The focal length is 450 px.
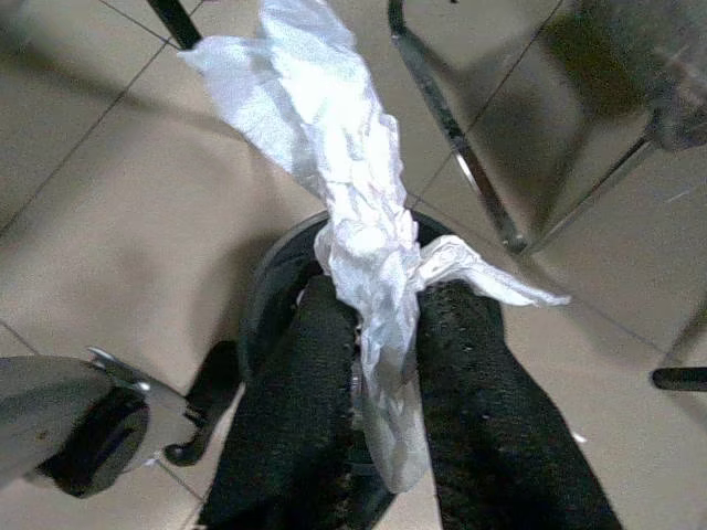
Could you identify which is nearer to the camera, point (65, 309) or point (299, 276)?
point (299, 276)

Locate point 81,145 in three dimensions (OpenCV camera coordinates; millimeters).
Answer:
(-458, -195, 751)

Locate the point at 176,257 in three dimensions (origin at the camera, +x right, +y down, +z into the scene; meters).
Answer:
(-0.271, -0.005, 0.687)

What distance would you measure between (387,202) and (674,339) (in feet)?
2.33

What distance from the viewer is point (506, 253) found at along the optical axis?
660mm

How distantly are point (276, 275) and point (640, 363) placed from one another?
523 millimetres

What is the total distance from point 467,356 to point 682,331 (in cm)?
71.9

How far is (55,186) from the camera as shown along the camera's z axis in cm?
73.6

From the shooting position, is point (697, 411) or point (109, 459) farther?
point (697, 411)

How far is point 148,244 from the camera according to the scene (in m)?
0.69

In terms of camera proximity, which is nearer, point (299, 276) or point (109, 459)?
point (109, 459)

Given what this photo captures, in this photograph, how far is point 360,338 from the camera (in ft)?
0.25

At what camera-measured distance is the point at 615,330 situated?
63.3 cm

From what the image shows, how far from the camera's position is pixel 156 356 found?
0.66 metres

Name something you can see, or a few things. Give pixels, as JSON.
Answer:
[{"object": "crumpled white tissue", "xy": [354, 210]}]

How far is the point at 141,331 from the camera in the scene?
66.5 cm

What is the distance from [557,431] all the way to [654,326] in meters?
0.70

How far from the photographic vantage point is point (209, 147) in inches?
28.38
